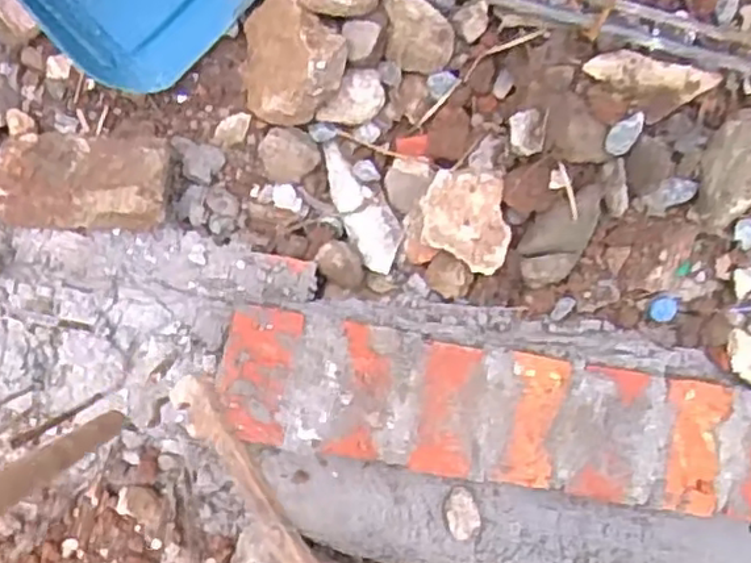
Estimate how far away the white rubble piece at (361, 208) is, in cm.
99.2
